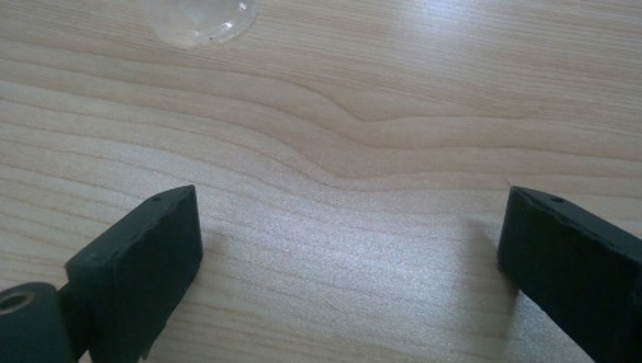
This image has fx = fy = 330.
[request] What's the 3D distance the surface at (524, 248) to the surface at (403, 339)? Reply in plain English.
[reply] Straight line: 3.9cm.
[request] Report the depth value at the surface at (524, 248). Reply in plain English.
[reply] Depth: 7.8cm.
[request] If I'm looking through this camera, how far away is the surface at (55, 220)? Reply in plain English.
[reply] Close to 10.4cm.
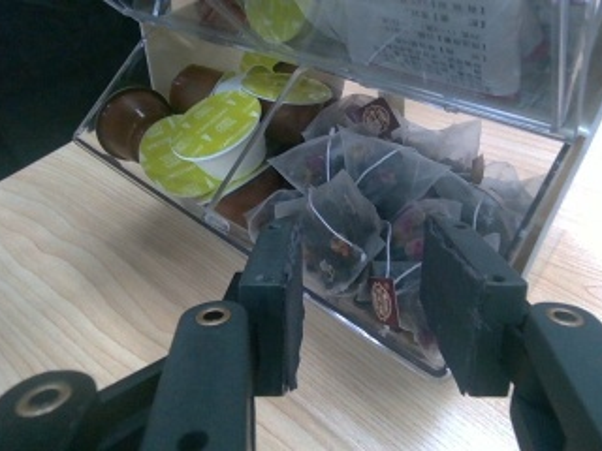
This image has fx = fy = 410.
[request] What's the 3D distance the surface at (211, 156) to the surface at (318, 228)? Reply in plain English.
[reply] Straight line: 7.0cm.
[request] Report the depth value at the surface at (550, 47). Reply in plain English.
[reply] Depth: 10.4cm.
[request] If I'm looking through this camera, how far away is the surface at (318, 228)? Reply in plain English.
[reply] Close to 17.9cm.
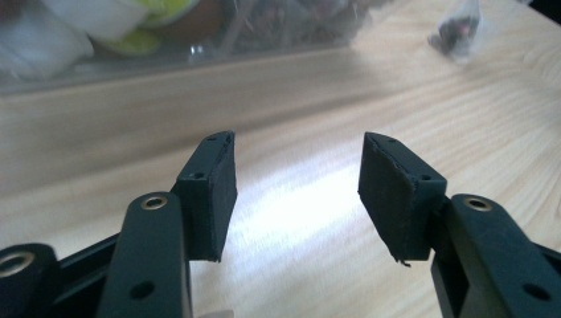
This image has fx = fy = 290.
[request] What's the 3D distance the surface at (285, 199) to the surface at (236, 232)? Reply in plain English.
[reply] Straight line: 3.2cm.
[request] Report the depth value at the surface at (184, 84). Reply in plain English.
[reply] Depth: 18.8cm.
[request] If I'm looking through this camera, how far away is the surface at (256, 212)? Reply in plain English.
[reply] Close to 14.7cm.
